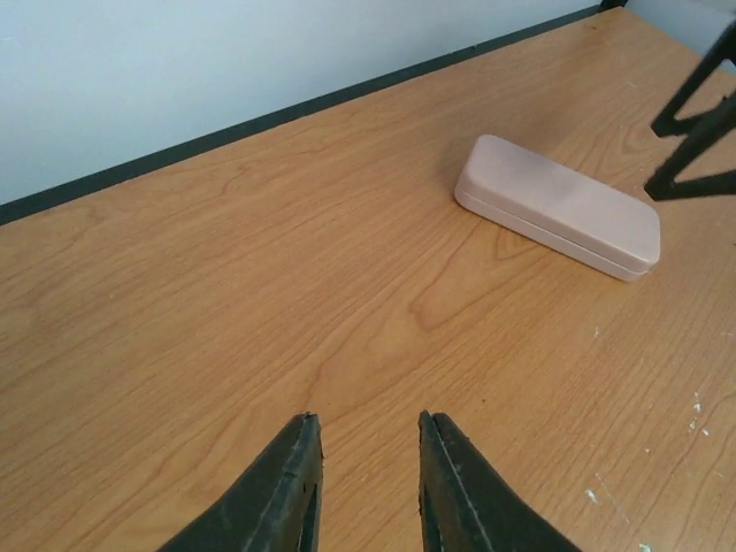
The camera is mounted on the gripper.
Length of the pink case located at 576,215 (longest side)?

about 16.3cm

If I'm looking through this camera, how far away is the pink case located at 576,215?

about 34.3cm

